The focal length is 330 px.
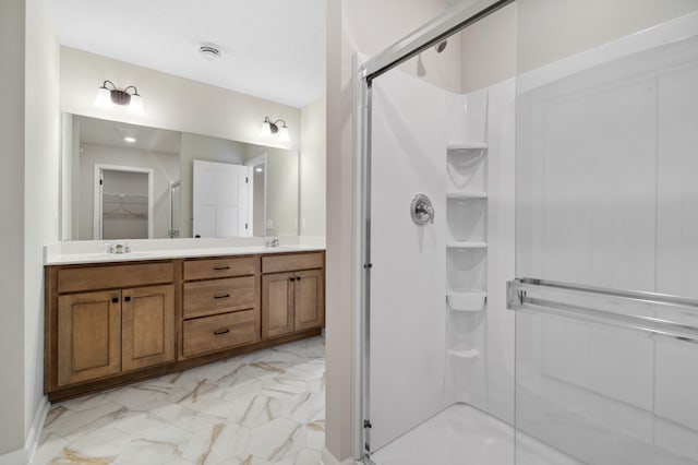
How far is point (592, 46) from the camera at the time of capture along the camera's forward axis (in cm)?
113

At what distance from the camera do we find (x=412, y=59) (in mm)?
1810

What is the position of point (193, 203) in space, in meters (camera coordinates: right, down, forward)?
(-1.48, -0.27, 3.09)

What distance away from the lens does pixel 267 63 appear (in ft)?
9.18

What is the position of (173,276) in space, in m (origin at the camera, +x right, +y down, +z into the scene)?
(-1.32, 0.33, 2.44)

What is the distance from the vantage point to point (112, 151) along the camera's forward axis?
274cm

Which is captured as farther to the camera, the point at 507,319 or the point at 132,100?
the point at 132,100

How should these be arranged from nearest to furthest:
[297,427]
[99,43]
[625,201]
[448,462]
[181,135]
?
[625,201] < [448,462] < [297,427] < [99,43] < [181,135]

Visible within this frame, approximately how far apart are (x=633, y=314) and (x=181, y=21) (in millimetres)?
2896

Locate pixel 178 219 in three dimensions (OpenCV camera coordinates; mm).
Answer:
(-1574, -116, 2998)

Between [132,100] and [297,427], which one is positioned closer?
[297,427]

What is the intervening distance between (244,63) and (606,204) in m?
2.82

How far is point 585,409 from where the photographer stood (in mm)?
1034

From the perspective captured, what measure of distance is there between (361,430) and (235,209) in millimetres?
2506

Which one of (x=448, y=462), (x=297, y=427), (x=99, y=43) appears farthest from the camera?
(x=99, y=43)

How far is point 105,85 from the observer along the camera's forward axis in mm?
2676

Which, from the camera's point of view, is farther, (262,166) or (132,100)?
(262,166)

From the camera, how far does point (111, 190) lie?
2.73m

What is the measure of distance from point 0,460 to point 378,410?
1721 mm

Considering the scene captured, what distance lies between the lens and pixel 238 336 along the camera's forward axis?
8.95 feet

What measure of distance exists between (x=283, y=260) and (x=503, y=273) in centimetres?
185

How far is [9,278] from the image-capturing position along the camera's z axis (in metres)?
1.49

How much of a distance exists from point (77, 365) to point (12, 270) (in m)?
0.89
